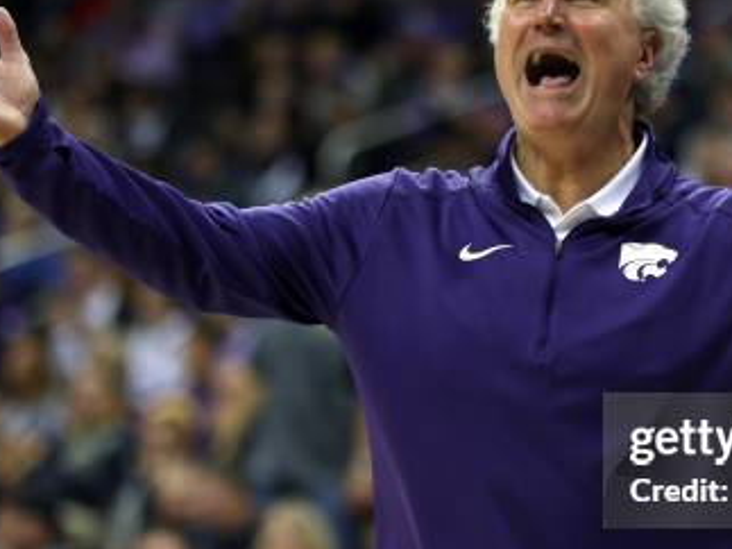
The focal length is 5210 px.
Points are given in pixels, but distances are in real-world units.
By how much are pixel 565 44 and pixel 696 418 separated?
0.65m

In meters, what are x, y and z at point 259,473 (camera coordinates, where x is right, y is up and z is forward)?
(-0.40, -0.74, 19.46)

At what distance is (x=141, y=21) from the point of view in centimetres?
3299

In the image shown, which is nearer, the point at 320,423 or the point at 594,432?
the point at 594,432

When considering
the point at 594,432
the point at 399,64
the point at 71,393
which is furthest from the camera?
the point at 399,64

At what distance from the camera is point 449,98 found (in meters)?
27.0

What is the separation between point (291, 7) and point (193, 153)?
3.07 metres

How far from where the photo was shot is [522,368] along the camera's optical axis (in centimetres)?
698

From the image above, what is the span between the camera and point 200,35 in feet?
104

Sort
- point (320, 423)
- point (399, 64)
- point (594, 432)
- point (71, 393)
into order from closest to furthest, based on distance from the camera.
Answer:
1. point (594, 432)
2. point (320, 423)
3. point (71, 393)
4. point (399, 64)

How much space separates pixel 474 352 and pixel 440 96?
20089mm

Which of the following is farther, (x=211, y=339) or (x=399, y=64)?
(x=399, y=64)

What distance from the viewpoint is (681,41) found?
25.5ft

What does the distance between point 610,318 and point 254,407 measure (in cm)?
1328

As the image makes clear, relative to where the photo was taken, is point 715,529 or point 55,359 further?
point 55,359

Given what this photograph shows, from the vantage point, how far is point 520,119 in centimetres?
745

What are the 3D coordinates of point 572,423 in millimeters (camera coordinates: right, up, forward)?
(274, -198, 6936)

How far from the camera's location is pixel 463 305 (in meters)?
7.15

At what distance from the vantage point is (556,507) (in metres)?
6.87

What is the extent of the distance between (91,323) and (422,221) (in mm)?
17438

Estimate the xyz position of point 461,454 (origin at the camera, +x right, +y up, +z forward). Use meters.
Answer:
(0.13, -0.24, 6.96)

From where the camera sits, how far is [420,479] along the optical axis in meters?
7.01

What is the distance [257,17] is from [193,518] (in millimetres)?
13047
